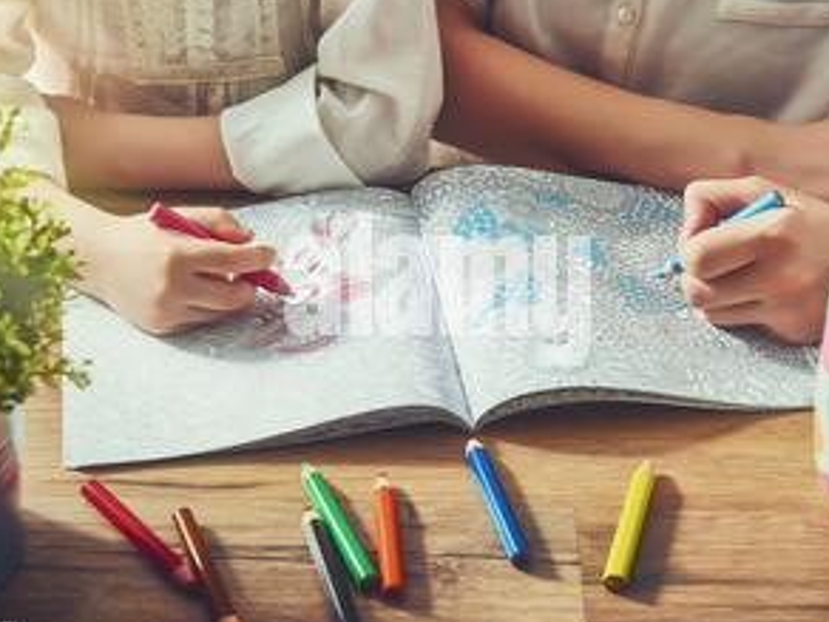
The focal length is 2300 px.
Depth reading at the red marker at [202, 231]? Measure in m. 1.23
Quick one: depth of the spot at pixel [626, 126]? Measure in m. 1.38
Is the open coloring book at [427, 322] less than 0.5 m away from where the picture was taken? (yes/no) No.
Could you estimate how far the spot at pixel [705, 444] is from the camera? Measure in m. 1.15
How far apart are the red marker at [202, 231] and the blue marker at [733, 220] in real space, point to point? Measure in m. 0.28
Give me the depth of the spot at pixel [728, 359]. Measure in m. 1.20
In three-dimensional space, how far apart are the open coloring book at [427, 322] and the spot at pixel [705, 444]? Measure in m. 0.16
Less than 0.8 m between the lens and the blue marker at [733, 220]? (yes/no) No.
